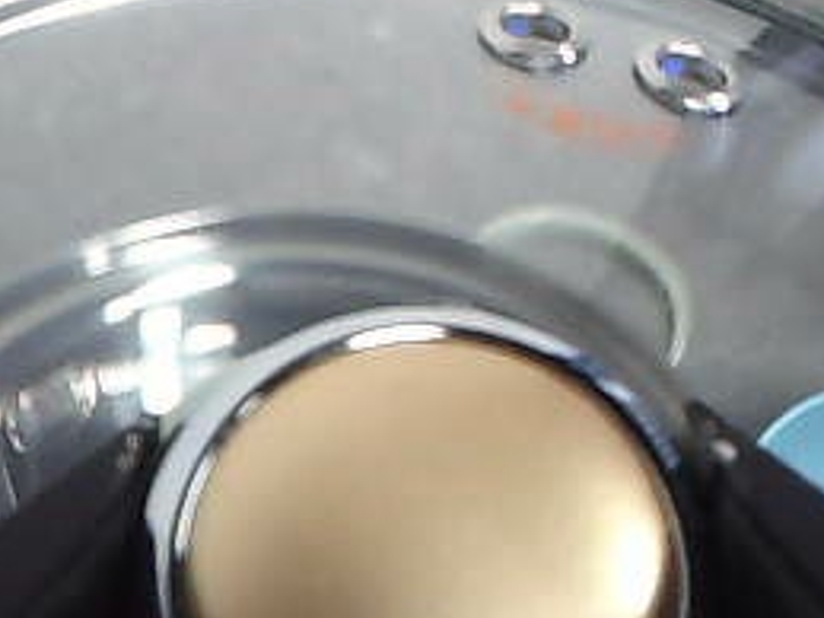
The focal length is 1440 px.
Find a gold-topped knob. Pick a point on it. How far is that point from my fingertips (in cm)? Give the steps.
Where the fingertips would meet: pixel (424, 456), depth ≈ 13.3 cm
Gold-topped knob: pixel (434, 562), depth ≈ 10.1 cm
Ahead = object depth - fingertip depth = 10.1 - 13.3 = -3.2 cm
Right of the fingertips ≈ 0.1 cm
Down from the fingertips ≈ 0.1 cm
Total distance = sqrt(ahead^2 + right^2 + down^2) = sqrt((-3.2)^2 + 0.1^2 + 0.1^2) = 3.2 cm
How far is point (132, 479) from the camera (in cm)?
11.3
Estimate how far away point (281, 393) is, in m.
0.110
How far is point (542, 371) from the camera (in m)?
0.110
